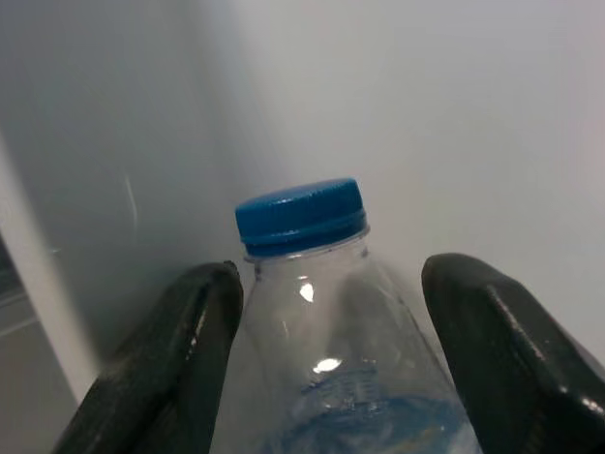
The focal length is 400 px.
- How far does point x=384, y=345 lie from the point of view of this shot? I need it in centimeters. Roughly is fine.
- It's roughly 9cm from the lens.
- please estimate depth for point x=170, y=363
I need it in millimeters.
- Roughly 62mm from the viewpoint.
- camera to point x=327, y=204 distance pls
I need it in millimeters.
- It's 87mm away.
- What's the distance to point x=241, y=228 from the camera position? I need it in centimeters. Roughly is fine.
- About 9cm from the camera.
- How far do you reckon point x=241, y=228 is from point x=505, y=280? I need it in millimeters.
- It's about 57mm.
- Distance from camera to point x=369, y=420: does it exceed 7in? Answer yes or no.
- no
